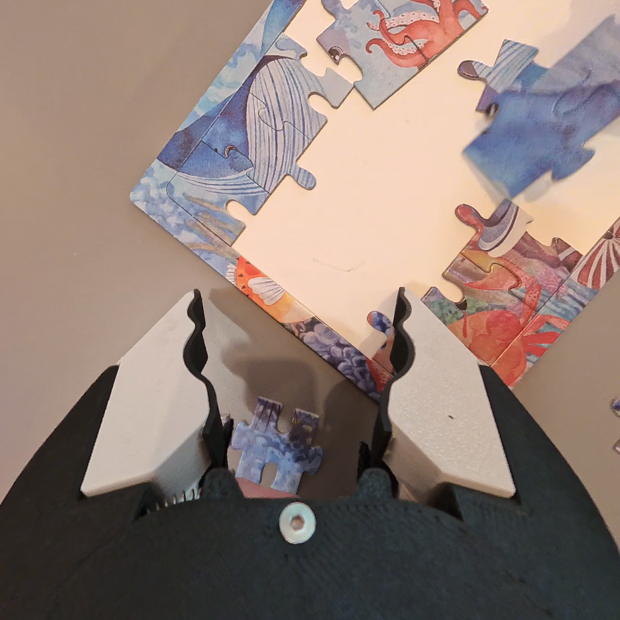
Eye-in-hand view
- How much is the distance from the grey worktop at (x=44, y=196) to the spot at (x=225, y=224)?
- ~4.1 in
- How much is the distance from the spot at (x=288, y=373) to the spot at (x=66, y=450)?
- ~4.0 in
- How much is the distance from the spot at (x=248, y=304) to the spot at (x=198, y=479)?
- ~3.7 in
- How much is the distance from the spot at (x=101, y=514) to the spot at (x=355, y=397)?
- ~4.7 in
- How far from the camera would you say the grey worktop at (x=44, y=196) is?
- ~6.3 in
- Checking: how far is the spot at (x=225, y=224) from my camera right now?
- ~6.1 in
